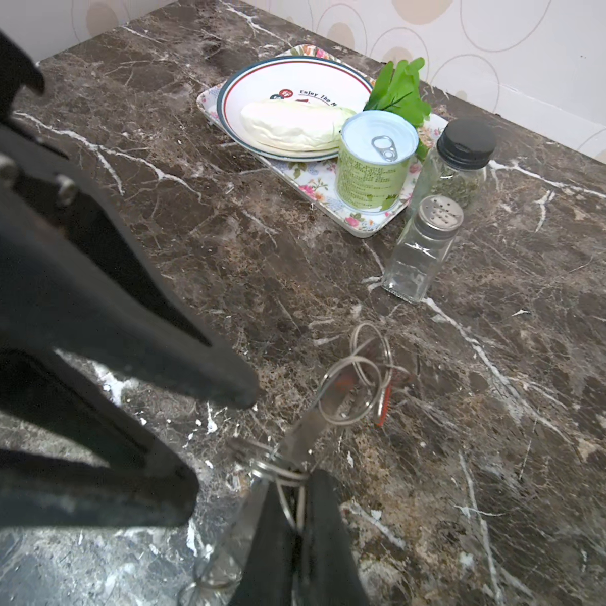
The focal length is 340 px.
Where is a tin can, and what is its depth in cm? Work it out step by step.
Position in the image: (379, 137)
Edges: (338, 156), (409, 165)
Span in the image = √((409 - 338)² + (165 - 156)²) = 72 px
Physical span ≈ 6.7 cm
Depth = focal length × physical span / span in the image = 340 × 6.7 / 72 = 31.6 cm
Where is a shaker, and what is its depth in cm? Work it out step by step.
Position in the image: (423, 245)
Edges: (396, 295), (449, 198)
Span in the image = √((449 - 396)² + (295 - 198)²) = 111 px
Physical span ≈ 8.9 cm
Depth = focal length × physical span / span in the image = 340 × 8.9 / 111 = 27.3 cm
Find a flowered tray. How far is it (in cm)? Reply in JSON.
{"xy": [312, 178], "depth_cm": 38.6}
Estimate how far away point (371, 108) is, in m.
0.36
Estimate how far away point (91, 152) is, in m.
0.40
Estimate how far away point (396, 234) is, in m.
0.35
